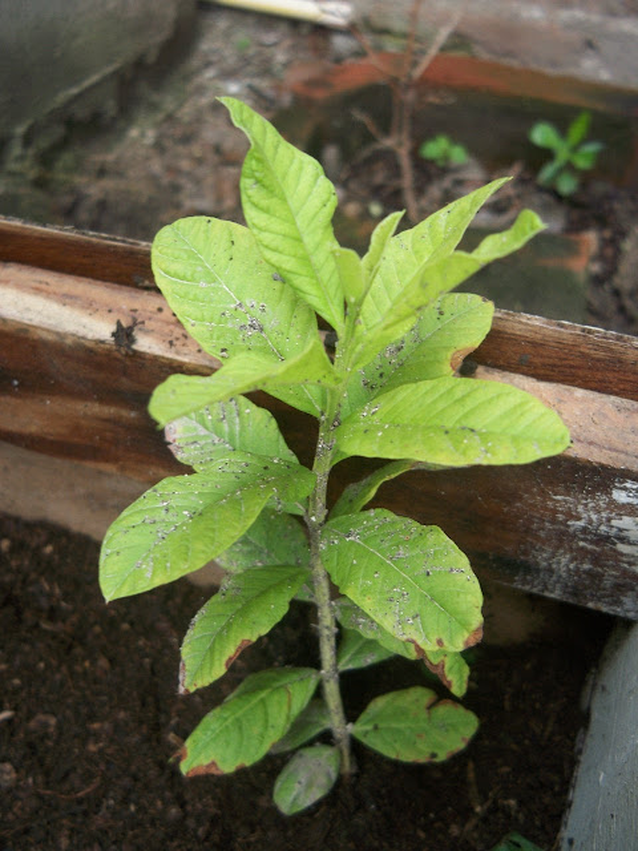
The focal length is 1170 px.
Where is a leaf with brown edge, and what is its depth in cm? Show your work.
Position in the image: (404, 577)
Endpoints: (327, 523), (476, 629)
Size in pixels = √((476 − 327)² + (629 − 523)²) = 183 px
Actual size ≈ 7.0 cm
Distance from the camera = focal length × actual size ÷ size in pixels = 1170 × 7.0 ÷ 183 = 44.8 cm
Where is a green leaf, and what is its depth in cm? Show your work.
Position in the image: (291, 212)
Endpoints: (230, 97), (339, 331)
Size in pixels = √((339 − 230)² + (331 − 97)²) = 258 px
Actual size ≈ 9.3 cm
Distance from the camera = focal length × actual size ÷ size in pixels = 1170 × 9.3 ÷ 258 = 42.2 cm
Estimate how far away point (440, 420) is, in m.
0.41
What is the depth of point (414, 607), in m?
0.44
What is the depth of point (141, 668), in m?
0.63
